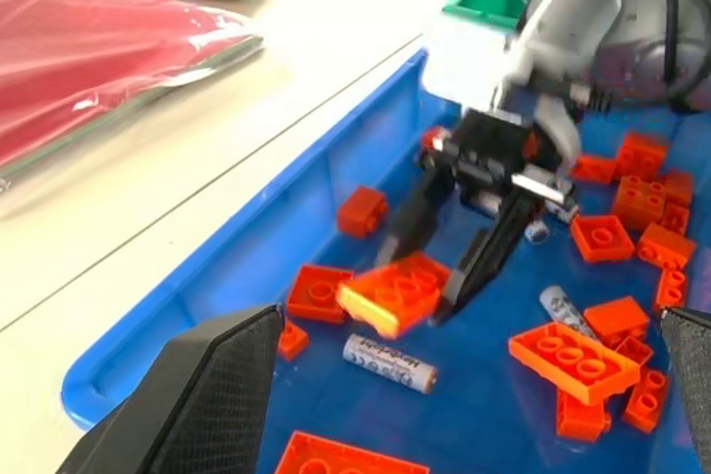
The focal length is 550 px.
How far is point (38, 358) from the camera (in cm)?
26.2
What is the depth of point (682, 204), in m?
0.346
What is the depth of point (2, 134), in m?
0.351
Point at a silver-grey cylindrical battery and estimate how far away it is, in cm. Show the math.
Location: (376, 357)
Endpoints: (345, 344), (435, 382)
Span in pixels = √((435 − 345)² + (382 − 344)²) = 98 px
Real span ≈ 4.8 cm
Distance from the camera = focal length × real span / span in pixels = 550 × 4.8 / 98 = 26.9 cm
